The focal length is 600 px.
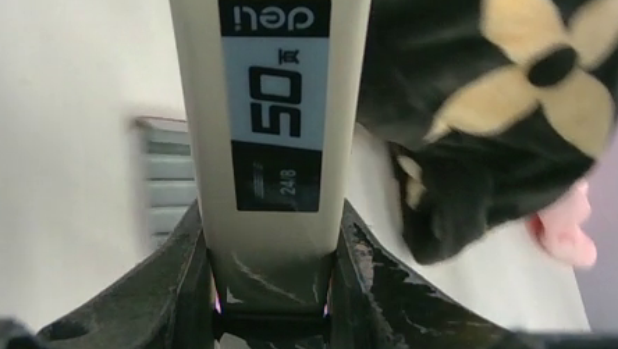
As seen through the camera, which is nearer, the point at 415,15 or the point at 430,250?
the point at 415,15

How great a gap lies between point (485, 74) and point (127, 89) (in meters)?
0.22

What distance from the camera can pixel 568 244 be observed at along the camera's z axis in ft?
2.29

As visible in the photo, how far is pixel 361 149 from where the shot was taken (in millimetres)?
439

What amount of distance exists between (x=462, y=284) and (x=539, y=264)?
19.6cm

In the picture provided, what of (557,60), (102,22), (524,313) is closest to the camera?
(102,22)

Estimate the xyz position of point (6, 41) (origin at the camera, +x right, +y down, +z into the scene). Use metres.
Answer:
(-0.126, -0.055, 0.240)

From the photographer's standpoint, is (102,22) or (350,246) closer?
(350,246)

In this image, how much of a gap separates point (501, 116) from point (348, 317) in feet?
1.07

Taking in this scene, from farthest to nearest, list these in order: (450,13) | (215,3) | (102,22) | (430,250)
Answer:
(430,250), (450,13), (102,22), (215,3)

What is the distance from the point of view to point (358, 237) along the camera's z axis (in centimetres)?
11.4

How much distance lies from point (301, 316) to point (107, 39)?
0.21 m

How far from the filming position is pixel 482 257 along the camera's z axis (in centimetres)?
55.7

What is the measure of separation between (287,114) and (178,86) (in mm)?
236

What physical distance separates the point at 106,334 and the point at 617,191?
0.84 m

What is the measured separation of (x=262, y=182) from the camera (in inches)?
3.88

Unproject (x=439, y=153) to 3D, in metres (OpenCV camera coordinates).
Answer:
(0.091, -0.015, 0.429)

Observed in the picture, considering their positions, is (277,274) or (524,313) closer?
(277,274)

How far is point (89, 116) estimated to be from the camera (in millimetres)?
264

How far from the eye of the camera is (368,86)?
1.189ft

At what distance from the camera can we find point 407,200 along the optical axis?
1.472 ft

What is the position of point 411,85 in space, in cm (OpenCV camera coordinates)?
(6.2, -5.5, 36.6)

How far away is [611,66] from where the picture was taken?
394 mm
